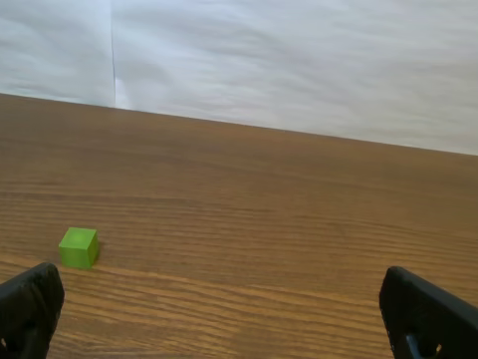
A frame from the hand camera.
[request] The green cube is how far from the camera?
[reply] 11.9 in
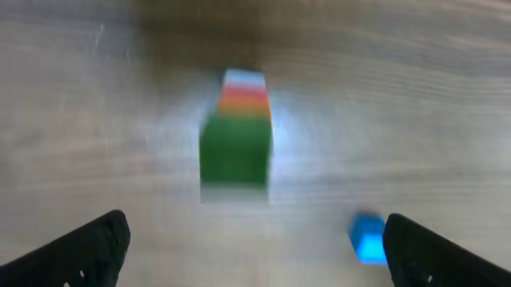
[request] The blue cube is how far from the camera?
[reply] 8.6 in
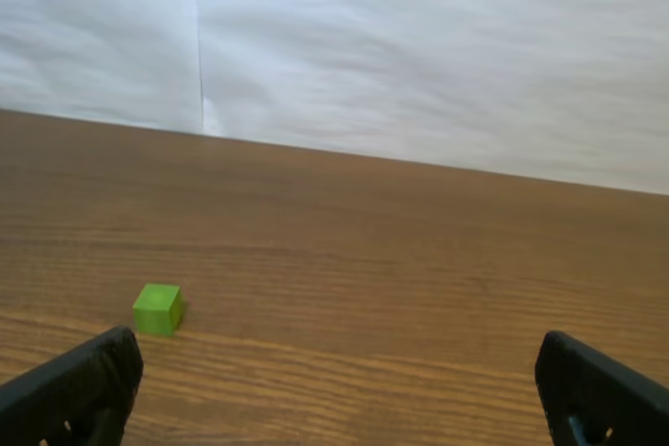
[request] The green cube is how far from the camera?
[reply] 11.9 in
